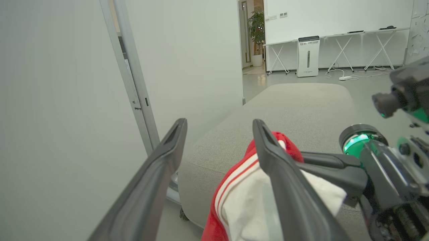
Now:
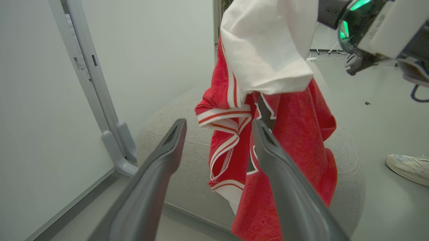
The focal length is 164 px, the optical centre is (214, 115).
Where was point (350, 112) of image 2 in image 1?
[392, 137]
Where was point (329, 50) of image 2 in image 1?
[365, 66]
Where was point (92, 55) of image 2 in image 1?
[145, 98]
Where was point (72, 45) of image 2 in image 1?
[131, 92]
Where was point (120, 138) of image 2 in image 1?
hidden
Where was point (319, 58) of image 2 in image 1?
[354, 76]
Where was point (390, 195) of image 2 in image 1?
out of view
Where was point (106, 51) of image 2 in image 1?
[154, 93]
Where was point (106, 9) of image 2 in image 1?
[155, 61]
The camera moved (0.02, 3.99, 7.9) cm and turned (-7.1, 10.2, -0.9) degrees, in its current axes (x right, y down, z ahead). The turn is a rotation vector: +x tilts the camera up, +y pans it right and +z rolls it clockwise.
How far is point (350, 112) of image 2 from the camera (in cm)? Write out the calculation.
In image 1: (392, 137)
Lens distortion: too large to triangulate
Depth by eye ≈ 115.1 cm
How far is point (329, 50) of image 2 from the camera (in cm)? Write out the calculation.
In image 1: (365, 66)
Lens distortion: too large to triangulate
Depth by eye ≈ 312.3 cm
